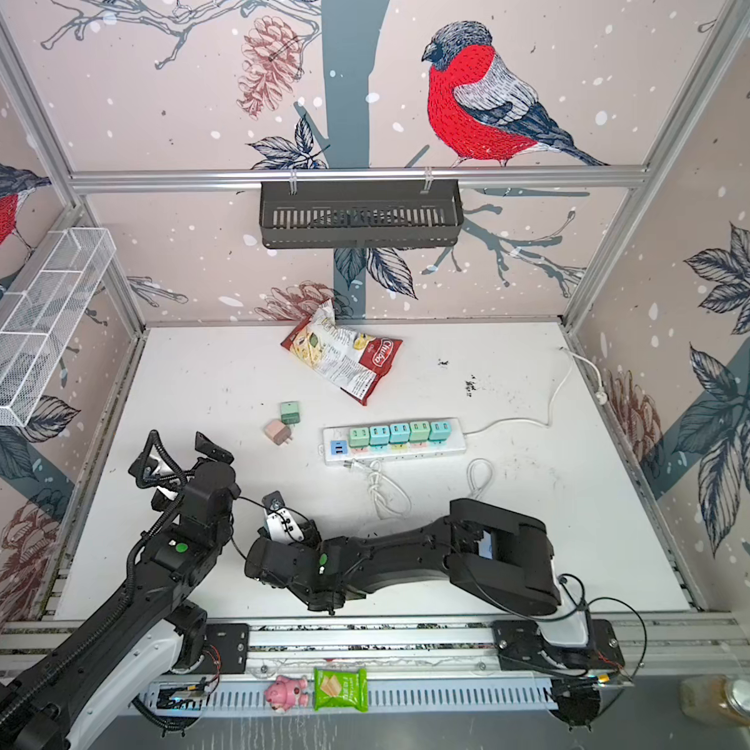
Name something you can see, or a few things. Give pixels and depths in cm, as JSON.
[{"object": "black hanging wire basket", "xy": [366, 214], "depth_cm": 107.6}, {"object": "green snack packet", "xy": [332, 687], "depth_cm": 70.0}, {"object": "white wire mesh shelf", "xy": [5, 379], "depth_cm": 72.5}, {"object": "pink toy pig", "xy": [284, 694], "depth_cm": 68.8}]
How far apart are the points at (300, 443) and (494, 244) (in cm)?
66.3
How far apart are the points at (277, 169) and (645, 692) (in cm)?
113.3
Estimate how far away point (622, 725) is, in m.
0.687
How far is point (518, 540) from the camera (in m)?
0.512
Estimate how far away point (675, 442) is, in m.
0.881
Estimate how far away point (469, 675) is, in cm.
72.3
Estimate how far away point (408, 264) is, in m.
1.150
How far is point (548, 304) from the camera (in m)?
1.219
